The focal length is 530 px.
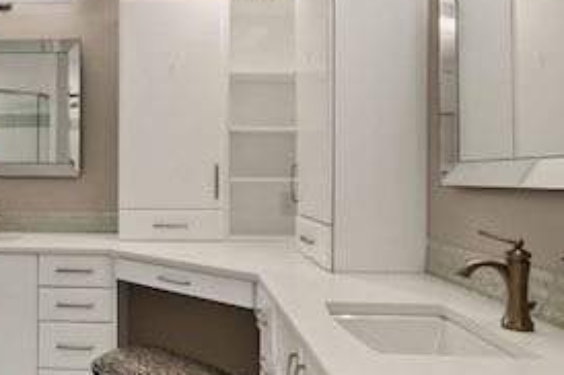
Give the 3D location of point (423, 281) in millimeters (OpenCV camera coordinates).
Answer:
(448, 322, 2062)

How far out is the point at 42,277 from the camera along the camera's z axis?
2.32 m

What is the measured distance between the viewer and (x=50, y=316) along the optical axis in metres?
2.32

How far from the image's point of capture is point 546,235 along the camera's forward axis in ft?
5.25

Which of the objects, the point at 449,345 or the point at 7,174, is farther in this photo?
the point at 7,174

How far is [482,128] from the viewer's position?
1817 mm

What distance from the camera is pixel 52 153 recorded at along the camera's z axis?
9.26 ft

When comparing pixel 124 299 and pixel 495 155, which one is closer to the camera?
pixel 495 155

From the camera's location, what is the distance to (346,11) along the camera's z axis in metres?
2.09

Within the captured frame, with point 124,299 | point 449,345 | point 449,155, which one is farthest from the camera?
point 124,299

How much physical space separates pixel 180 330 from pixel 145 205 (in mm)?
783

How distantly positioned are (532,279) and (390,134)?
2.32 ft

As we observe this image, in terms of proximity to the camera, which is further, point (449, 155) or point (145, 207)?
point (145, 207)

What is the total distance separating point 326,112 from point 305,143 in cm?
31

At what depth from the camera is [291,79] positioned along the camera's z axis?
2.99 metres

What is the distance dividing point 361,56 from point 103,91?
154cm

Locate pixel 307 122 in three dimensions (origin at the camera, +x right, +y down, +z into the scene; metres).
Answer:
(0.08, -0.28, 2.38)

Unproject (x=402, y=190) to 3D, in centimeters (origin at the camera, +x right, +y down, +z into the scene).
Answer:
(40, 1, 217)

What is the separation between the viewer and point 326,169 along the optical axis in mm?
2149

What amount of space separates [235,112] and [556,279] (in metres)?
1.80

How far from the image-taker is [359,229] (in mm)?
2140

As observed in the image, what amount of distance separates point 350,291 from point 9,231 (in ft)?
6.57

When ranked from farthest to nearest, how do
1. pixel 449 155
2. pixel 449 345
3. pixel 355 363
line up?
pixel 449 155 > pixel 449 345 > pixel 355 363
